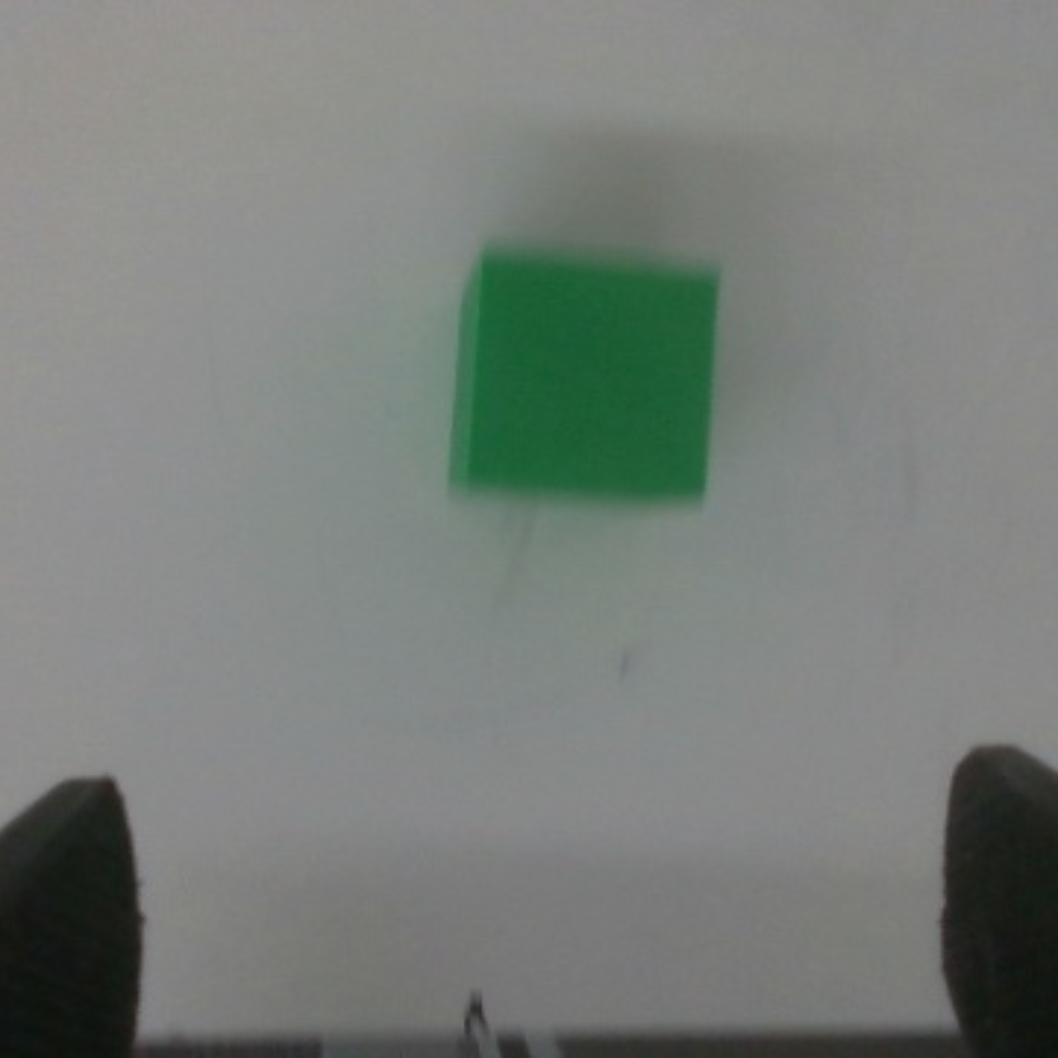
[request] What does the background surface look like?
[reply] Plain, pale grey-white with faint marks
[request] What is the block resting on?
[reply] A whitish surface
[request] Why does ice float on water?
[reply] Ice floats because it is less dense than liquid water.
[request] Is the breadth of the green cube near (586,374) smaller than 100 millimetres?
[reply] Yes
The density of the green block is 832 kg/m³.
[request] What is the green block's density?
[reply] 832 kg/m³
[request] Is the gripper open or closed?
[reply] The gripper is open, with its jaws wide apart.
